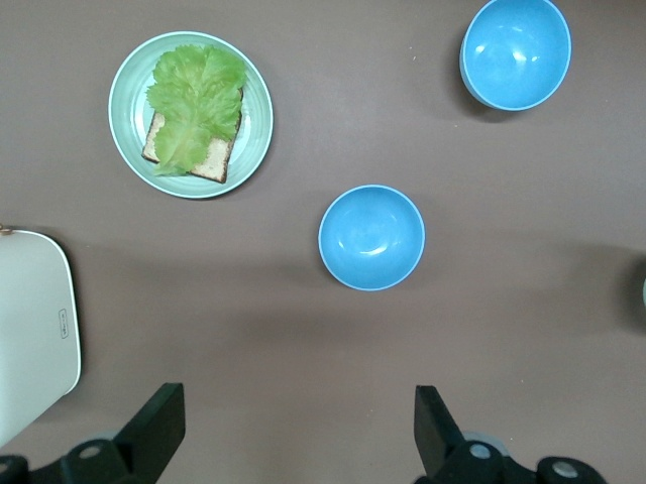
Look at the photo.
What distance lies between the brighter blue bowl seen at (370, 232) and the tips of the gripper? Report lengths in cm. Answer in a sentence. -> Right now, the brighter blue bowl seen at (370, 232) is 38 cm from the gripper tips.
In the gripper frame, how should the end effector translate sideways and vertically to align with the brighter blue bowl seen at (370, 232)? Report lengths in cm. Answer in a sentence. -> In the gripper's own frame, pointing the fingers straight at the brighter blue bowl seen at (370, 232) calls for a shift of 7 cm right and 5 cm up.
